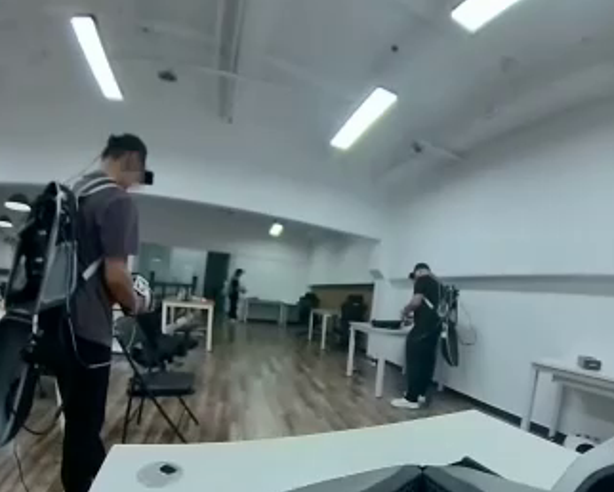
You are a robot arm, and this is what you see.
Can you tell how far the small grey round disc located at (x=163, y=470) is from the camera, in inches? Its depth is about 13.5 in.
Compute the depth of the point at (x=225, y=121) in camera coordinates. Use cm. Around 426.5 cm.
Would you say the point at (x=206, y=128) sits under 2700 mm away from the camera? No
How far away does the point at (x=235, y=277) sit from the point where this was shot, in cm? It's 571.1 cm away.
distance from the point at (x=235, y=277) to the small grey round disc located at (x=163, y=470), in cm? Best guess: 549.0 cm.
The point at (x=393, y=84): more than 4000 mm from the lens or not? No
